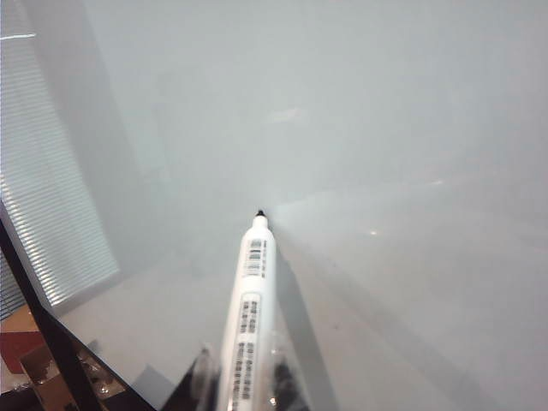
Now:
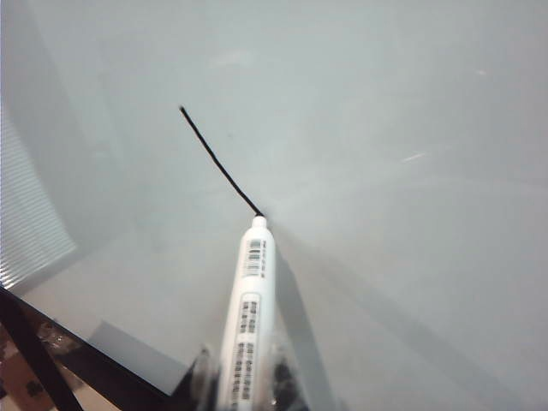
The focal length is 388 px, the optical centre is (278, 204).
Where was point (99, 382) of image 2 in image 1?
out of view
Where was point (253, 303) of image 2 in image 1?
moved
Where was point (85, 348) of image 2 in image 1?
[128, 393]
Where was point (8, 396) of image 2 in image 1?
out of view
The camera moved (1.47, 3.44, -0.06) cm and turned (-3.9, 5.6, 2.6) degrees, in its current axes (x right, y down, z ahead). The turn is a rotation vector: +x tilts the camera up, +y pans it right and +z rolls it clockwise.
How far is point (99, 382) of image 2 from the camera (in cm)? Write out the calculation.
In image 1: out of view, so can't triangulate
Depth: about 46.7 cm
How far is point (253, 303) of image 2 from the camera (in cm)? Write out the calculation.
In image 1: it moved, so can't triangulate
Depth: about 11.8 cm
